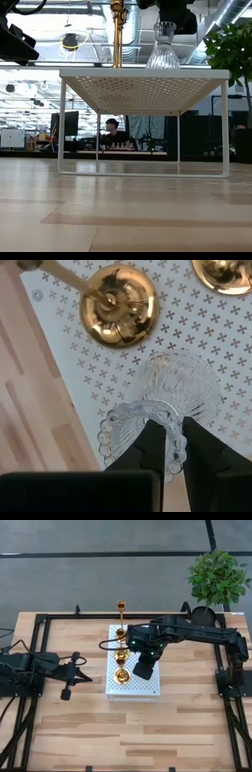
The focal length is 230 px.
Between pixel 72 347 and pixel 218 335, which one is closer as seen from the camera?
pixel 218 335

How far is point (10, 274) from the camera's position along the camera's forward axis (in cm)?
36.4

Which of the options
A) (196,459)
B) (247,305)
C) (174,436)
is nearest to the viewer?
(196,459)

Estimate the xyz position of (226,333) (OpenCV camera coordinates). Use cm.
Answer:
(7.9, -4.1, 17.1)

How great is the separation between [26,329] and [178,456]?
350 millimetres

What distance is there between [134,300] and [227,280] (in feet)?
0.23

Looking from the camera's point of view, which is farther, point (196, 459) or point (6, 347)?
point (6, 347)

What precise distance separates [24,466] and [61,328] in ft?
0.97

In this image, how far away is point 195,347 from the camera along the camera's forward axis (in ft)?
0.59

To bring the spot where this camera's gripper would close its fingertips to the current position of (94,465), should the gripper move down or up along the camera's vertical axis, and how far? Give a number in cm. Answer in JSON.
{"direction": "down", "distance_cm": 10.7}

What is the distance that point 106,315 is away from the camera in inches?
6.95

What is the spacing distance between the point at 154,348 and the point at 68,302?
0.09 m

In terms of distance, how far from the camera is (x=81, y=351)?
20.6cm

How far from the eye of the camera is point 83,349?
0.20m

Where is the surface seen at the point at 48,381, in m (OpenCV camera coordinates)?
(-0.121, -0.006, 0.374)

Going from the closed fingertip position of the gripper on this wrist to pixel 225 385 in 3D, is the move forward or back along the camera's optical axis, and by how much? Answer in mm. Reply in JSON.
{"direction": "forward", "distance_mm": 70}

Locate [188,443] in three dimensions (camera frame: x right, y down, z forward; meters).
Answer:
(0.022, 0.020, 0.077)

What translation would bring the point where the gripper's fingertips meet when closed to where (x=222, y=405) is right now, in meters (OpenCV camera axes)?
(0.057, -0.003, 0.073)

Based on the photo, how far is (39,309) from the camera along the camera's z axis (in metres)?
0.21

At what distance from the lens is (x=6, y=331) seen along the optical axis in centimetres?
38.2

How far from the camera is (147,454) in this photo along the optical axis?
0.221 feet

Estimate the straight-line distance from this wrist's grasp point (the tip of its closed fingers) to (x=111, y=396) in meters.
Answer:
0.10

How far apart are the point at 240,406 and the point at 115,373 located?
108mm

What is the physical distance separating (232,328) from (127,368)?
90 mm

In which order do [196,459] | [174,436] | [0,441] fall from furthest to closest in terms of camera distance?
1. [0,441]
2. [174,436]
3. [196,459]

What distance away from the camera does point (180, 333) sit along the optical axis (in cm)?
18.1

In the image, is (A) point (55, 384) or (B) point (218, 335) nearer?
(B) point (218, 335)
